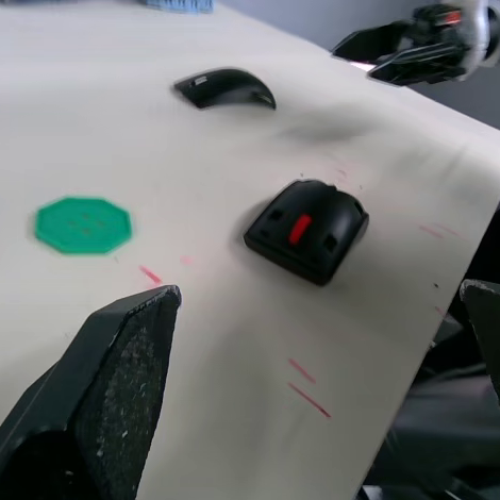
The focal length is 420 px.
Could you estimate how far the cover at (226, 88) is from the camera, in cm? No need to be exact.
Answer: It's roughly 42 cm from the lens.
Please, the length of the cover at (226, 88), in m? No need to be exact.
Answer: 0.10 m.
